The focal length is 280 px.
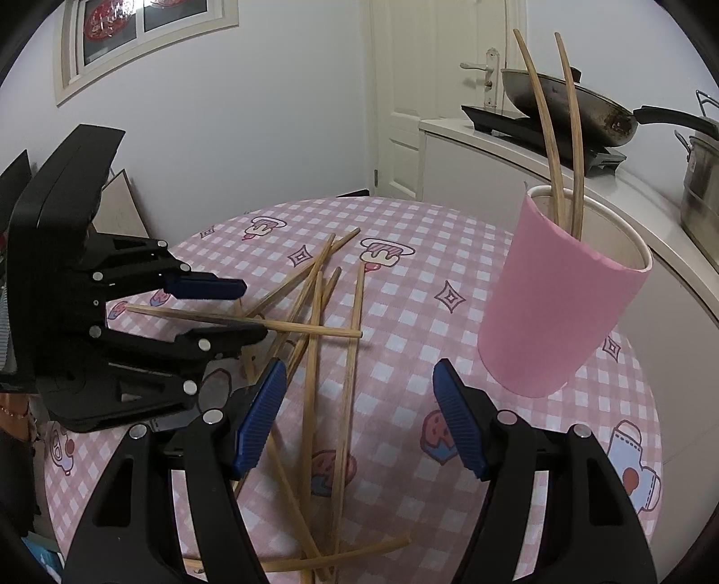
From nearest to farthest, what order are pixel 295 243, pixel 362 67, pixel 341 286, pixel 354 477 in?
pixel 354 477 < pixel 341 286 < pixel 295 243 < pixel 362 67

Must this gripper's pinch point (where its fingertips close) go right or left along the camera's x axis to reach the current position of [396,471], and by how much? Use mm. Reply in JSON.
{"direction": "right", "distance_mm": 19}

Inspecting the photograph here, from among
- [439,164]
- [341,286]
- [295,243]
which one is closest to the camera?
[341,286]

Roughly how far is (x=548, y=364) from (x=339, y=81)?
160.6cm

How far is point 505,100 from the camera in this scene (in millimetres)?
662

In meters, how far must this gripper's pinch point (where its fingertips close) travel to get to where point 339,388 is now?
0.042

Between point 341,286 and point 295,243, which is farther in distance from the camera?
point 295,243

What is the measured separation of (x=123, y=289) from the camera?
0.118 meters

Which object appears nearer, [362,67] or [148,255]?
[148,255]

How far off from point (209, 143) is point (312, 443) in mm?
1474

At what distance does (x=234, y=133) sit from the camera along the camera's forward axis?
1.146 m

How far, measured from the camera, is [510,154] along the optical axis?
0.339 metres

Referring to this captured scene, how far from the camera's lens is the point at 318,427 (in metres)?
0.145

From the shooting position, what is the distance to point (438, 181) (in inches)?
20.08

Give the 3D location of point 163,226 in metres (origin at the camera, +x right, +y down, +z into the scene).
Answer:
(-1.081, -0.372, 1.244)

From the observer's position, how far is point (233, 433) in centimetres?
7.1

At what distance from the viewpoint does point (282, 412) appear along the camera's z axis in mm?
152

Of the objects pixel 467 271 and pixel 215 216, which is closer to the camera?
pixel 467 271

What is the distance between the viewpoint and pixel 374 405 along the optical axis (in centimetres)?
15.4

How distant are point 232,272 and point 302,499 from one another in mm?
211

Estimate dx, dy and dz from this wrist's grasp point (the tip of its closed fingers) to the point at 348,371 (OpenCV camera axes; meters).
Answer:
(-0.007, 0.012, 0.038)

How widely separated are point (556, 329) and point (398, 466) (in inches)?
4.17

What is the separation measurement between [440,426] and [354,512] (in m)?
0.068

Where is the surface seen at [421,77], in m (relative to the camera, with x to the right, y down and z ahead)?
(0.274, -0.938, 0.920)

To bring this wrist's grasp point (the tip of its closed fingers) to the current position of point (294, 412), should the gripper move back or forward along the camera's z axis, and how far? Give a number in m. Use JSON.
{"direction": "forward", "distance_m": 0.023}

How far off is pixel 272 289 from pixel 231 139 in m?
1.342

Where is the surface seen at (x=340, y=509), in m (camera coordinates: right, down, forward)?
(-0.009, 0.108, 0.108)
